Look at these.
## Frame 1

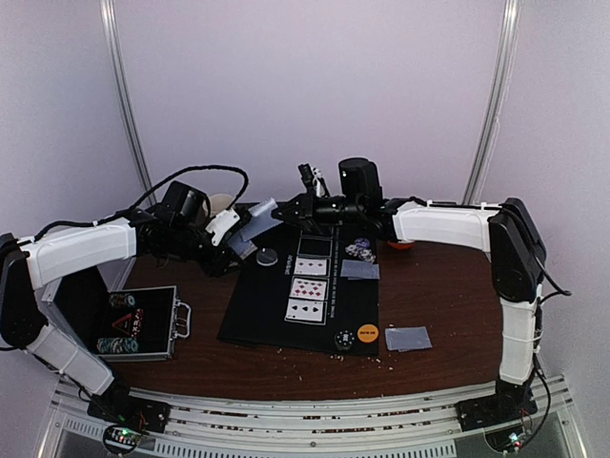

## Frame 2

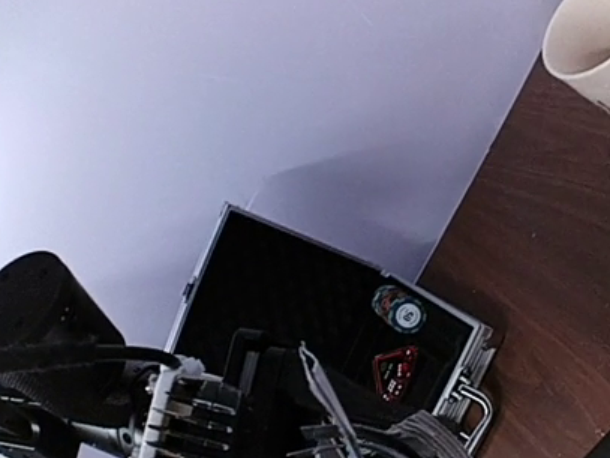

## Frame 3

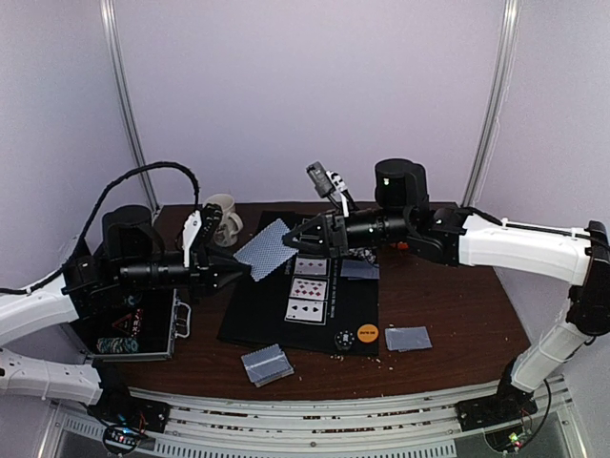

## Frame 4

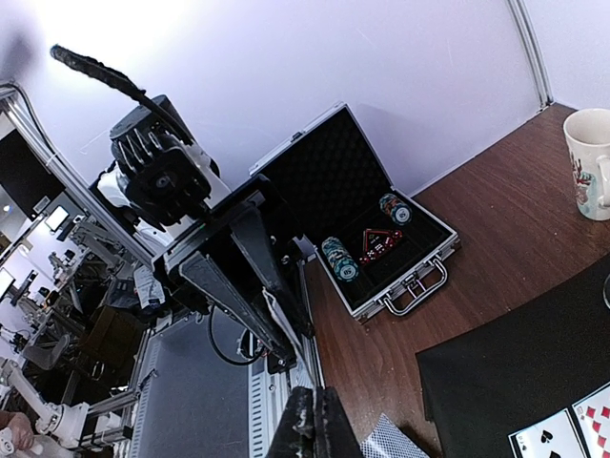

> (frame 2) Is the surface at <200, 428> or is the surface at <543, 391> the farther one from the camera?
the surface at <543, 391>
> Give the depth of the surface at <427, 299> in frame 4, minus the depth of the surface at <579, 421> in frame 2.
14.7 centimeters
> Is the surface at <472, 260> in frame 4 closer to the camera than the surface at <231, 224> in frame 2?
yes
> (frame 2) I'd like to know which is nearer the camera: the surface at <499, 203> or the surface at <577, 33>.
the surface at <577, 33>
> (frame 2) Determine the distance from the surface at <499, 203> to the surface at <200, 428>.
about 44.3 centimeters
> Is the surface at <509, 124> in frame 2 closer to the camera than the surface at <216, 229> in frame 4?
no
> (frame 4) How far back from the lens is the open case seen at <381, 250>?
about 55.4 centimeters
